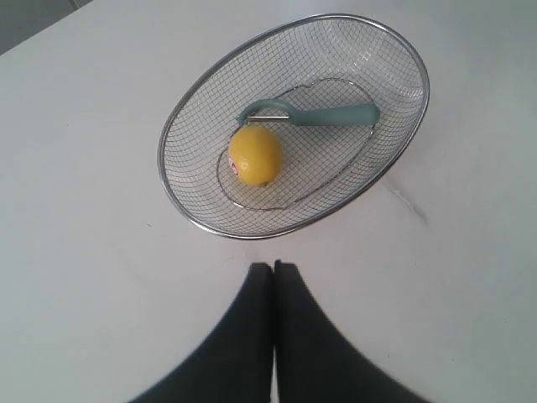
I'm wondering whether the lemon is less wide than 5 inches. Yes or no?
yes
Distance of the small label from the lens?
approximately 17.1 inches
